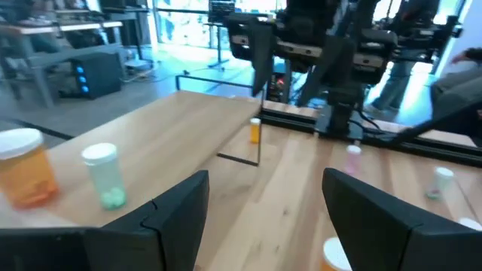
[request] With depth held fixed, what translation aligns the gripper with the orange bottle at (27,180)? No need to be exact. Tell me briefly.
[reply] You'd go 0.21m to the left and 0.06m down.
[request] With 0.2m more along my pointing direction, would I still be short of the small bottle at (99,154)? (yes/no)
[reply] no
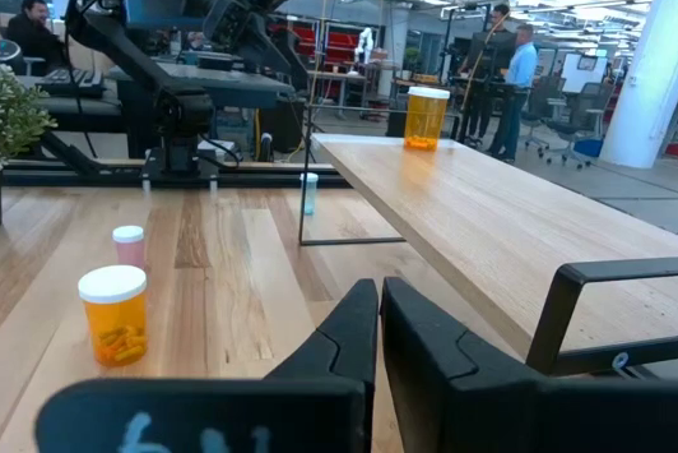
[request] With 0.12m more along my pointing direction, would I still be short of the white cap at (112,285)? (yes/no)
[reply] yes
